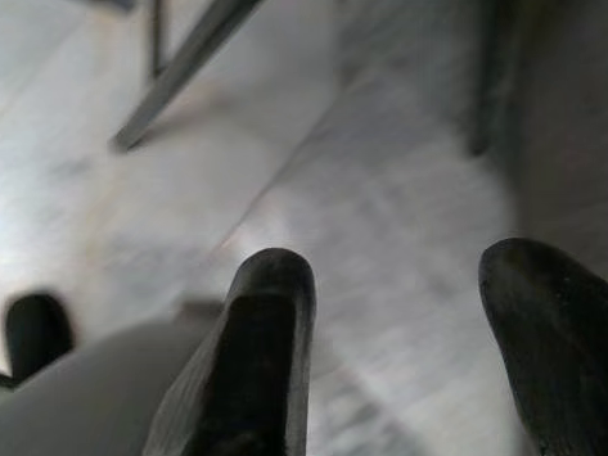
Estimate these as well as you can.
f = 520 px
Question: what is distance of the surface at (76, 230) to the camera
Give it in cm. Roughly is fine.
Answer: About 63 cm.

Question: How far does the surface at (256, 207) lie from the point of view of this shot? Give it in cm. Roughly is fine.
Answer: It's roughly 63 cm from the lens.

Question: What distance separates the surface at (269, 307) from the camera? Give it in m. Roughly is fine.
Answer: Maybe 0.07 m.

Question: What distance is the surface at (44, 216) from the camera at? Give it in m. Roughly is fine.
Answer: Looks like 0.63 m.

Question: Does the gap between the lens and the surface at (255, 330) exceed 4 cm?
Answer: yes

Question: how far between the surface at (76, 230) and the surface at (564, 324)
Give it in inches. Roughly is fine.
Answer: Close to 25 in.

